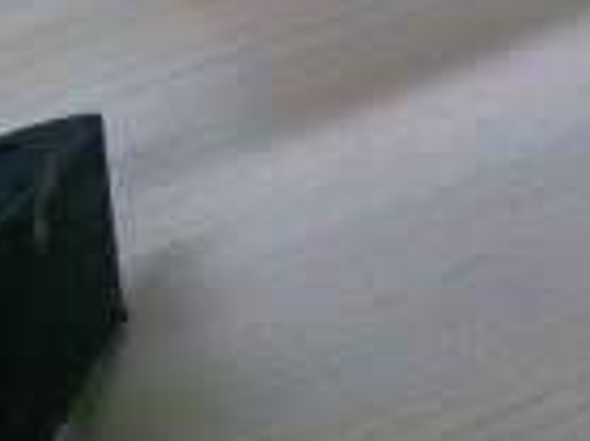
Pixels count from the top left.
Taking depth into account, what's the distance between the spot at (456, 222) and the spot at (456, 116)?
0.5 inches

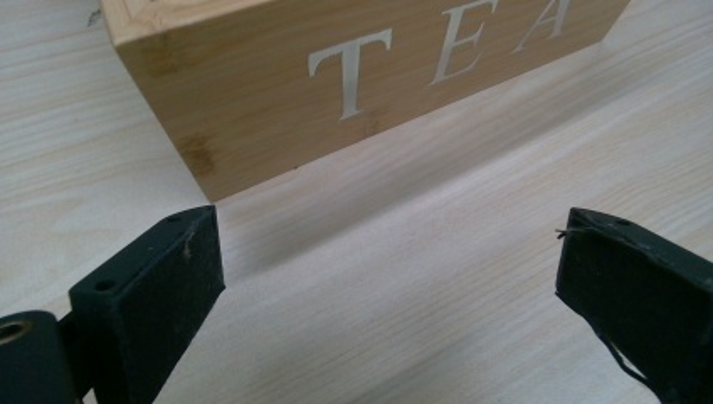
Taking depth into account, what's the distance between the spot at (150, 270) and the spot at (638, 140)?
8.0 inches

